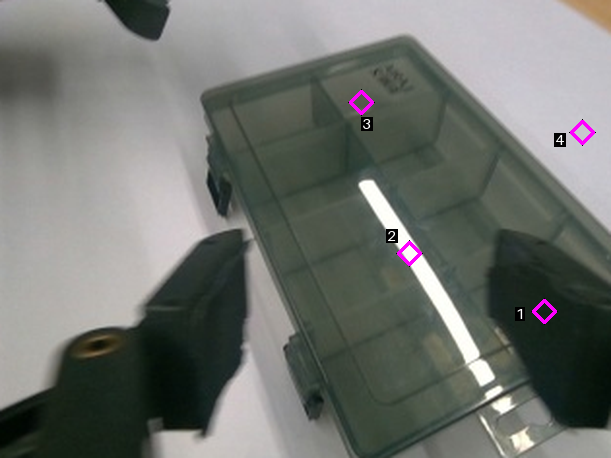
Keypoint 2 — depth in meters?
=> 0.174 m
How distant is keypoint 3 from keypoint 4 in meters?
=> 0.155 m
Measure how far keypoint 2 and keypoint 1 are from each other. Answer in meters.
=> 0.096 m
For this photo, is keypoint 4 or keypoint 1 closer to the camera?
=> keypoint 1
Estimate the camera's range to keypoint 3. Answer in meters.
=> 0.228 m
